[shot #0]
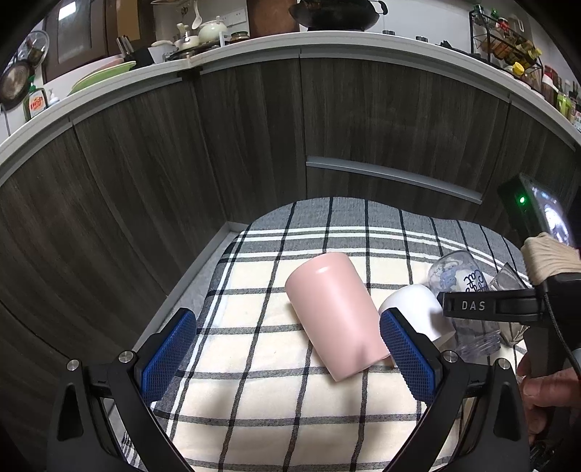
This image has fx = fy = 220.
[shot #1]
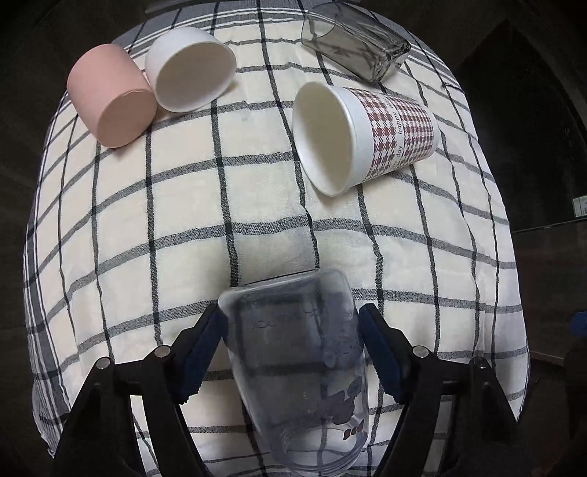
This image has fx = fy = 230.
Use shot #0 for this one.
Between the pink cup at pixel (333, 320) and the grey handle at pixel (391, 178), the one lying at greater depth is the grey handle.
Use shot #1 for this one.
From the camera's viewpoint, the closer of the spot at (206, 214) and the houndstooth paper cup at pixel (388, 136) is the houndstooth paper cup at pixel (388, 136).
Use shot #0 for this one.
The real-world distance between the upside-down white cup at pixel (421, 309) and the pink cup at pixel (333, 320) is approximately 80 millimetres.
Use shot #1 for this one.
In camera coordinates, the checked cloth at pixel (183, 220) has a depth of 146 millimetres.
